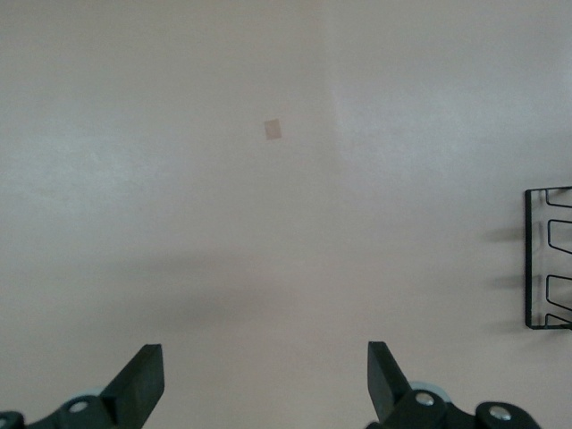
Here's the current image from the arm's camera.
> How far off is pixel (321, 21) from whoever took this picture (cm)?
I'd estimate 53 centimeters.
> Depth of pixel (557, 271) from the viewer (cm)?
It's roughly 55 centimeters from the lens.
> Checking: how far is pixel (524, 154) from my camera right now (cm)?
54 centimeters, roughly.
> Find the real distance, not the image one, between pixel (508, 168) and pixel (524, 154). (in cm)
Estimated: 3 centimeters.
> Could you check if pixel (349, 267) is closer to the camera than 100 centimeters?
yes
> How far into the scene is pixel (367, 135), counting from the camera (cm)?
55 centimeters or so.
